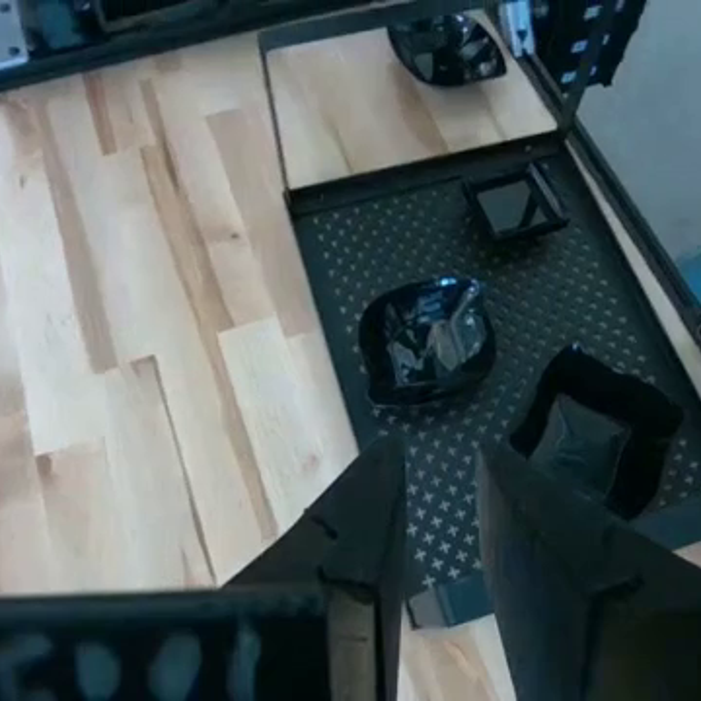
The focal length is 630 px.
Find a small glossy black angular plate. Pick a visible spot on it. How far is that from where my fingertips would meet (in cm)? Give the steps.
Where the fingertips would meet: at (449, 466), depth: about 11.0 cm
Small glossy black angular plate: at (427, 332), depth: about 41.5 cm
Forward = object depth - fingertip depth = 41.5 - 11.0 = 30.5 cm
Right of the fingertips: about 1.4 cm
Down from the fingertips: about -3.5 cm
Straight-line distance = sqrt(forward^2 + right^2 + down^2) = sqrt(30.5^2 + 1.4^2 + (-3.5)^2) = 30.7 cm
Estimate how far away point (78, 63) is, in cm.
52.4
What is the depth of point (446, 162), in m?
0.504
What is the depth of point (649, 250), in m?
0.483
